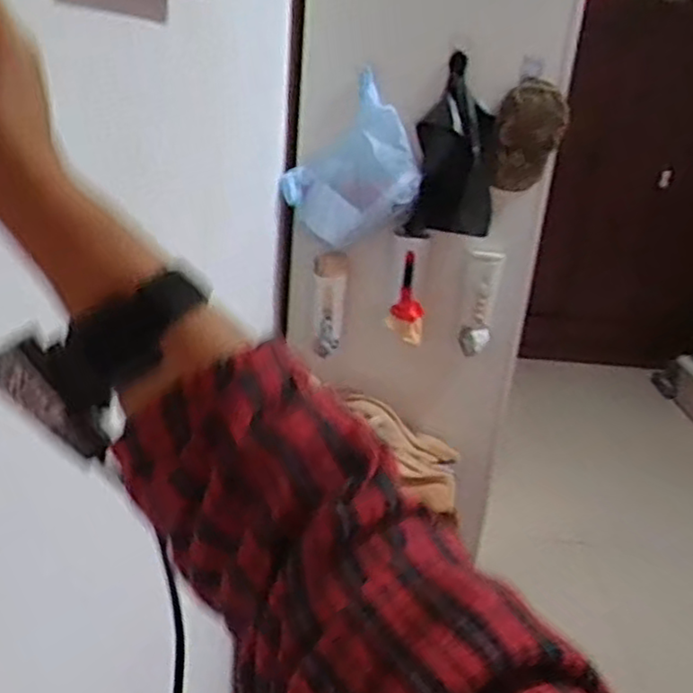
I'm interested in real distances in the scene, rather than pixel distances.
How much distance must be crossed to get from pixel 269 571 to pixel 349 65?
5.651 feet

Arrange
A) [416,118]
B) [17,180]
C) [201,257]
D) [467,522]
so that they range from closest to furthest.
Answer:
[17,180]
[416,118]
[201,257]
[467,522]

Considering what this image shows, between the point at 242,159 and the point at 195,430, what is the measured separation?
1713 mm

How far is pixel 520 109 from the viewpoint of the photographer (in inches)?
73.75

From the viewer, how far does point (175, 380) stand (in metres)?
0.308

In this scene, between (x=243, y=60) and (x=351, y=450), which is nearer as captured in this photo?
(x=351, y=450)

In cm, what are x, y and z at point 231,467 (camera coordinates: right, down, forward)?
(-4.8, 5.0, 29.4)

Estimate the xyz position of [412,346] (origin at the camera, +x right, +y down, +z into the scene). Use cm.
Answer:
(19.0, -0.1, 202.8)

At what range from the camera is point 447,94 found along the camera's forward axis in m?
1.768

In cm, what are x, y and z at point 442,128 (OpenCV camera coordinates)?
(24.4, -55.1, 178.9)

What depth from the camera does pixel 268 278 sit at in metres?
1.991

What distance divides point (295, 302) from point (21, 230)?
1748 mm

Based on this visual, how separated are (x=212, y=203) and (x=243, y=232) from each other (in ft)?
0.379

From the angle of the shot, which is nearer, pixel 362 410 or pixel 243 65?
pixel 243 65

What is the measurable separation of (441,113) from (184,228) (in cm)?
78.8

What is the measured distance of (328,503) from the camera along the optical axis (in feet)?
0.966

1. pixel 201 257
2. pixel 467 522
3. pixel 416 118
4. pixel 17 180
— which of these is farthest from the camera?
pixel 467 522

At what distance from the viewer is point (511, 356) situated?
76.92 inches

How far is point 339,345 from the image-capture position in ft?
6.777

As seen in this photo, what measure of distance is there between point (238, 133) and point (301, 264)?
0.392m

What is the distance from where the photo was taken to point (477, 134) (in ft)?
5.803

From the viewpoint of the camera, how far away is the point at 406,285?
1.961m

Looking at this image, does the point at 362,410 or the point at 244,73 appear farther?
the point at 362,410
